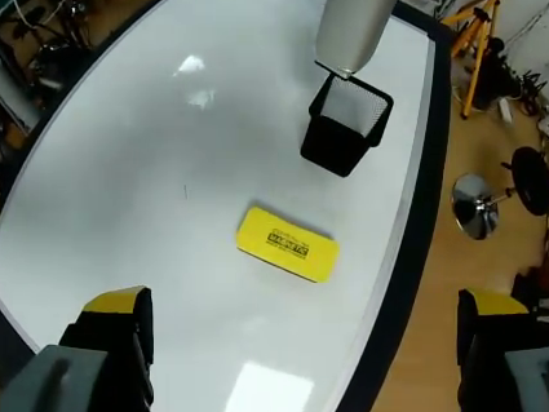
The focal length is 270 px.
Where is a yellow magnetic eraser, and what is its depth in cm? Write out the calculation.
Location: (286, 246)
Endpoints: (240, 225), (334, 265)
Apparent size = sqrt((334 - 240)**2 + (265 - 225)**2) = 102 px
Actual size ~ 11.0 cm
Depth = focal length * actual size / apparent size = 270 * 11.0 / 102 = 29.1 cm
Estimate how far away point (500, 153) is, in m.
1.507
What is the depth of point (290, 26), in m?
0.454
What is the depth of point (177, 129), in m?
0.343
